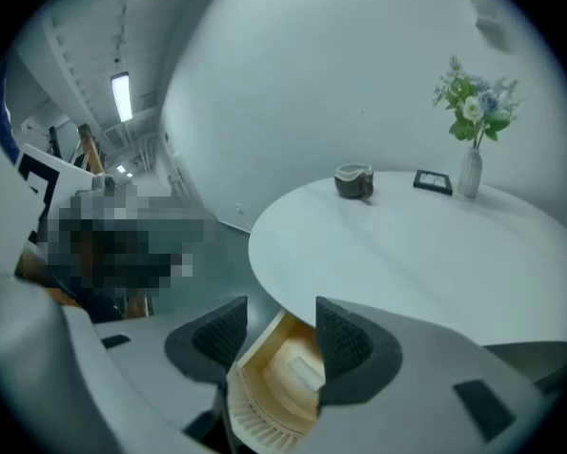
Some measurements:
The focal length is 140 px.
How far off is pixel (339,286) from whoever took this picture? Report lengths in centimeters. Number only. 16.6
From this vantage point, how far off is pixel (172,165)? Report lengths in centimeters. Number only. 257.2
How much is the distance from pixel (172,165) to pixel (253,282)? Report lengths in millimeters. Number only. 3223
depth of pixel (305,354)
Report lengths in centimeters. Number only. 27.0
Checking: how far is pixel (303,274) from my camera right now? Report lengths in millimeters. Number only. 198
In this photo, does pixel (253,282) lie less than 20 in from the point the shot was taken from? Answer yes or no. No.
